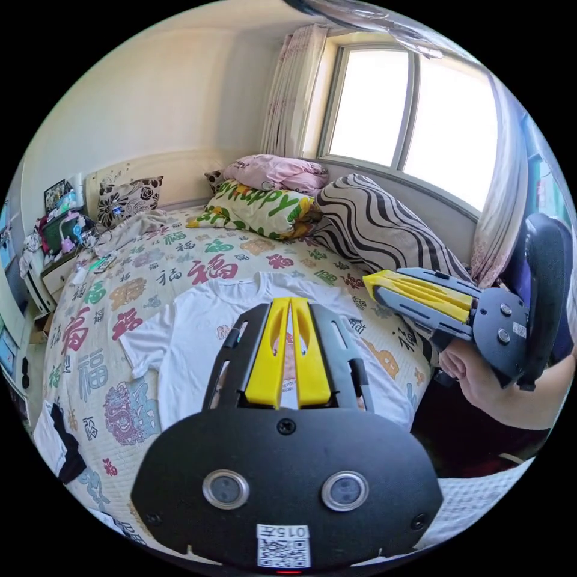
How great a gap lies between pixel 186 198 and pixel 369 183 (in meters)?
1.759

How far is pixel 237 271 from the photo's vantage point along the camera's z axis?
0.702m

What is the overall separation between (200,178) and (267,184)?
1.066 meters

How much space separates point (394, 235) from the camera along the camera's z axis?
23.78 inches

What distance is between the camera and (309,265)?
0.841 m

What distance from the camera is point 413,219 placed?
0.611 metres

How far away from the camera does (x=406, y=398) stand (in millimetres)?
374

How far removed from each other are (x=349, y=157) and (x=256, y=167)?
832 mm

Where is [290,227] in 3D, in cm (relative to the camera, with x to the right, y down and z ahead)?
(-0.7, -39.0, 93.2)

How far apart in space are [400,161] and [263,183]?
1.050 meters

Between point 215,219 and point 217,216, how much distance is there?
3.1 centimetres

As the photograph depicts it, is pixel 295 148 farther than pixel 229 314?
Yes

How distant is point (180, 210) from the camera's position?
4.318ft

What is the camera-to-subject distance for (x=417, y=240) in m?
0.563

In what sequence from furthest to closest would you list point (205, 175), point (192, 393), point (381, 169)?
point (205, 175) > point (381, 169) > point (192, 393)

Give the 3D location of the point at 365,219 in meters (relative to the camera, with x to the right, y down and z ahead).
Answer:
(0.334, -0.345, 0.682)

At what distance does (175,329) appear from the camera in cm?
42.9

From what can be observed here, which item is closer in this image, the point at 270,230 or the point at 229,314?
the point at 229,314

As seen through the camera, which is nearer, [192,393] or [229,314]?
[192,393]

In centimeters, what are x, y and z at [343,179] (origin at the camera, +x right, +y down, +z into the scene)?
(30.1, -67.1, 82.1)

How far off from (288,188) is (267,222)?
0.326 metres

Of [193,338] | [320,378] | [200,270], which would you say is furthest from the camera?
[200,270]

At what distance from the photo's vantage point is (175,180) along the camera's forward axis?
4.089ft
